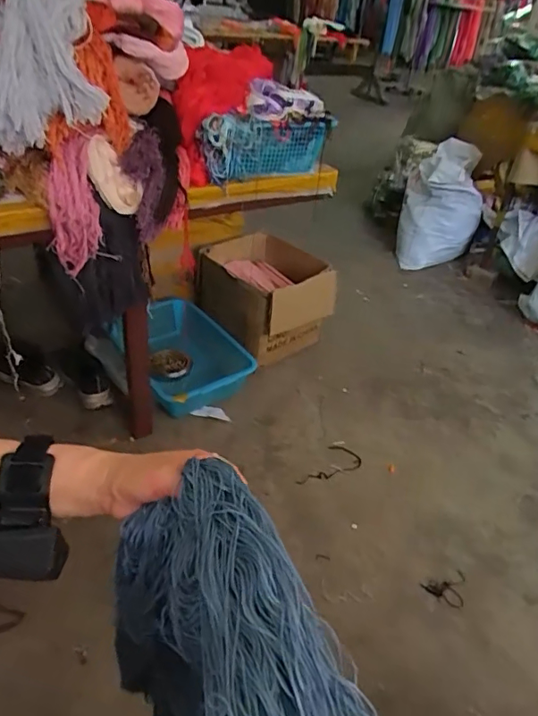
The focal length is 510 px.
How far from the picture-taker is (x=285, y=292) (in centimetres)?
151.9

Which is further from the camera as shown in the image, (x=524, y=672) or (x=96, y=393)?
(x=96, y=393)

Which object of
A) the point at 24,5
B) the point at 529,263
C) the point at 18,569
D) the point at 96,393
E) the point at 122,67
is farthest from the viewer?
the point at 529,263

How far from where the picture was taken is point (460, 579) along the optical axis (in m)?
1.11

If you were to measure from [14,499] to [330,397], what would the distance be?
1272 mm

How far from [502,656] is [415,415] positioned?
0.69 meters

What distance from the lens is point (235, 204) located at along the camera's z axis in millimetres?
1096

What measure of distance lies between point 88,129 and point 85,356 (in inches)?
39.07

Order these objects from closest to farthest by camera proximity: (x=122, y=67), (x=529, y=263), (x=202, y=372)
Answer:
(x=122, y=67) < (x=202, y=372) < (x=529, y=263)

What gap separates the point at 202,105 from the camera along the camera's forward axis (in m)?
1.00

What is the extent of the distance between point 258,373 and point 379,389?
1.275ft

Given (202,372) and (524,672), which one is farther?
(202,372)

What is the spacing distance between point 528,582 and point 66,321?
1558mm

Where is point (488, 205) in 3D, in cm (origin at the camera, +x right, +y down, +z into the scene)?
(91.2, -63.4, 213.6)

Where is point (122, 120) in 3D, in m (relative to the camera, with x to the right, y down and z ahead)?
(-0.259, -0.421, 0.910)

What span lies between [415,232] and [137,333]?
5.147 ft

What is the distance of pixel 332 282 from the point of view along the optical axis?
1568mm

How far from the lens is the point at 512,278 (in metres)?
2.19

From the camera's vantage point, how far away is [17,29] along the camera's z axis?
2.656ft

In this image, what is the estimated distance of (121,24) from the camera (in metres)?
0.96

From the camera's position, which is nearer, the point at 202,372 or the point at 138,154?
the point at 138,154

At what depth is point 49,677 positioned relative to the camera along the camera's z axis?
3.012 ft

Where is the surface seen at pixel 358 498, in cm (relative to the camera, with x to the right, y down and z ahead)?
(22.5, 35.2, 128.6)
